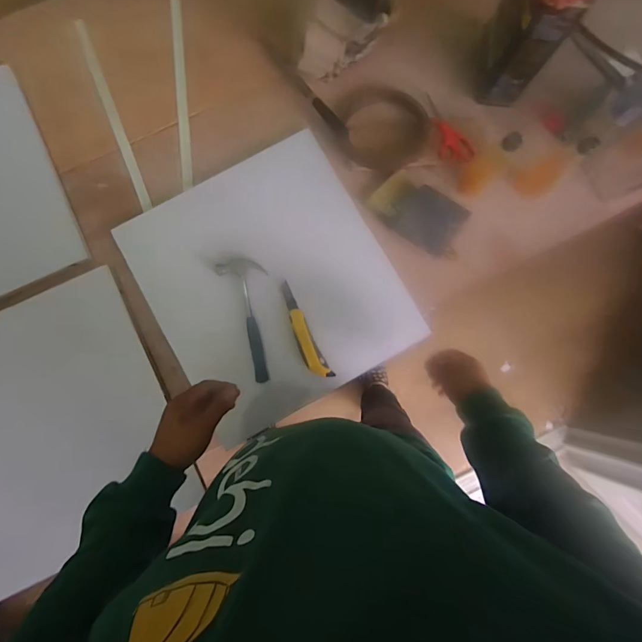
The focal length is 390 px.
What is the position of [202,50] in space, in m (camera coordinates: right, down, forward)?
(-0.262, -0.593, 0.847)

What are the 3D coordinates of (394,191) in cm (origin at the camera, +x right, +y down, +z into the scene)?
(14.6, -26.3, 80.2)

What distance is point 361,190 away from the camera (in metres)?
0.829

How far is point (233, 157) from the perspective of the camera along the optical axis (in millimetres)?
842

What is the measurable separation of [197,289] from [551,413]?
1.318 m

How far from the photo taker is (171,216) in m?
0.725

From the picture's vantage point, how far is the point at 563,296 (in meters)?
1.378

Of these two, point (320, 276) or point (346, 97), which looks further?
point (346, 97)

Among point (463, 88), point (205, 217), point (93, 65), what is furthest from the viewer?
point (463, 88)

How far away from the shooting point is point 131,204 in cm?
79.1

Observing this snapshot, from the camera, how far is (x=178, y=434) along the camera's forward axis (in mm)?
450

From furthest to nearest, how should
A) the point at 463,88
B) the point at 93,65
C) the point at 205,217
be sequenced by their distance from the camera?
the point at 463,88
the point at 93,65
the point at 205,217

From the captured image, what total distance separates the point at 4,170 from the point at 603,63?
137.9 cm

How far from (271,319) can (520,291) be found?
1056 millimetres

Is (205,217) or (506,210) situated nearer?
(205,217)

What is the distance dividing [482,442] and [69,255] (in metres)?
1.129

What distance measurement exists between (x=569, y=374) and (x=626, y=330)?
0.839 feet

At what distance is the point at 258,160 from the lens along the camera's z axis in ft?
2.482

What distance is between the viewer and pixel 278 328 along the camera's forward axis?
77.0 cm

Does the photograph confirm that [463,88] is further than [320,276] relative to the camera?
Yes

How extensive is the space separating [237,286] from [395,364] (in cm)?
81.7

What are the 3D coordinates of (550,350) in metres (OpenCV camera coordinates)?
(0.811, 0.107, 1.428)

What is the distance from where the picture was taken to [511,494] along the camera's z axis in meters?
0.474
